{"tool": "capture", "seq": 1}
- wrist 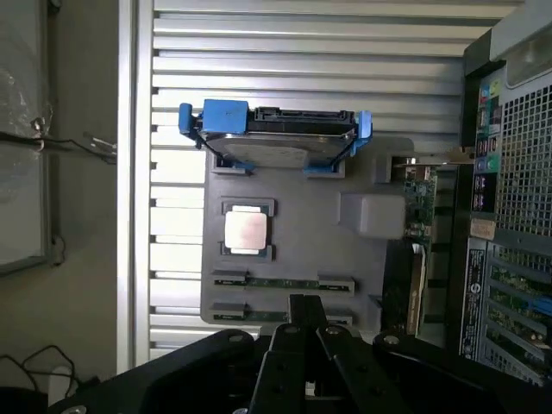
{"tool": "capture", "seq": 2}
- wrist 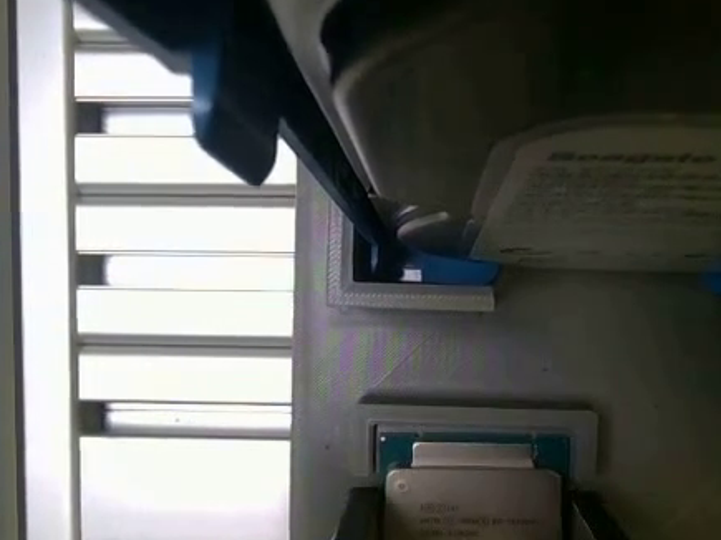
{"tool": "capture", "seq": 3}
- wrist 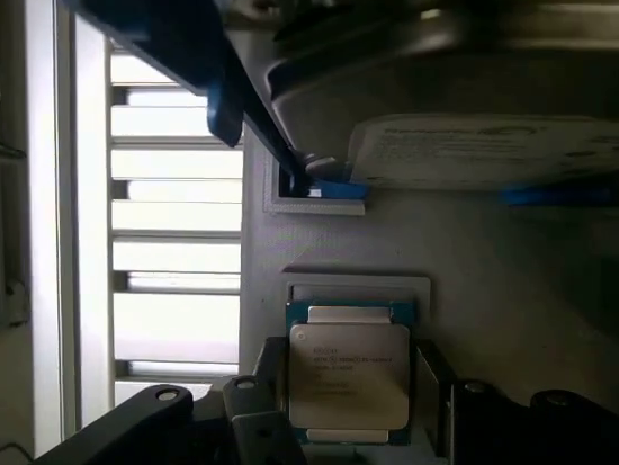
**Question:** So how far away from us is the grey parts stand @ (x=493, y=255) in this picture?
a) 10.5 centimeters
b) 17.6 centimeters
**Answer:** b

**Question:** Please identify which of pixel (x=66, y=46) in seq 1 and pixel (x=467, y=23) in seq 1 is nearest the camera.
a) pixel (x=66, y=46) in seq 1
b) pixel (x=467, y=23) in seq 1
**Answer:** b

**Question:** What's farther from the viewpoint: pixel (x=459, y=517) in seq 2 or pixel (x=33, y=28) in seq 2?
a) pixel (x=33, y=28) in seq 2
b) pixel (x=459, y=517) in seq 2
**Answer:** a

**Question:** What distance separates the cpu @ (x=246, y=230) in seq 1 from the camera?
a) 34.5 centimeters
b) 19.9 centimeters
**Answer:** a

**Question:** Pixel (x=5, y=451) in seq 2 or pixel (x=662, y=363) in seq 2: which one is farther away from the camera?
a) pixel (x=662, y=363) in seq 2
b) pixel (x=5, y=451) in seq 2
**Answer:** b

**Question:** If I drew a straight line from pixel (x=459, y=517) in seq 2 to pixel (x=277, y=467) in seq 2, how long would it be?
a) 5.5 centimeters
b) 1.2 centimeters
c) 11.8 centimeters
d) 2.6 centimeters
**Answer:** a

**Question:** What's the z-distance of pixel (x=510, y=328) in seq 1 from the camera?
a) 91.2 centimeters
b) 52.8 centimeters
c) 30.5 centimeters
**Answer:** c

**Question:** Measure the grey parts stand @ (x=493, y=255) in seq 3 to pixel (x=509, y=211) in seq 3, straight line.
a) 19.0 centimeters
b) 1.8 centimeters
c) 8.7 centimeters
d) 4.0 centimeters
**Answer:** b

